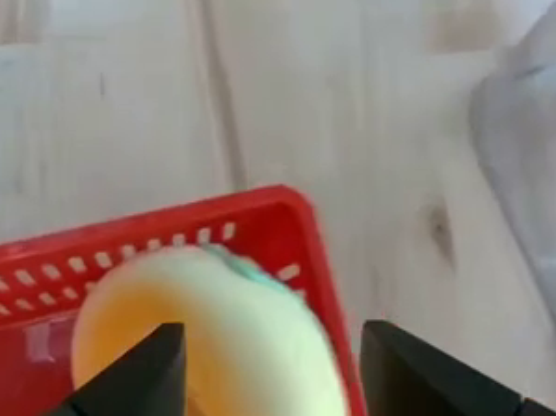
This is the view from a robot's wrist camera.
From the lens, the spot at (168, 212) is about 151 millimetres away.
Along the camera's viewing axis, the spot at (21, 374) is 186 millimetres out.
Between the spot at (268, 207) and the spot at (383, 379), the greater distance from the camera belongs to the spot at (268, 207).
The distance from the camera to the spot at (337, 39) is 233 millimetres.
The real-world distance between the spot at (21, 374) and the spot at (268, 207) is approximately 102 millimetres.
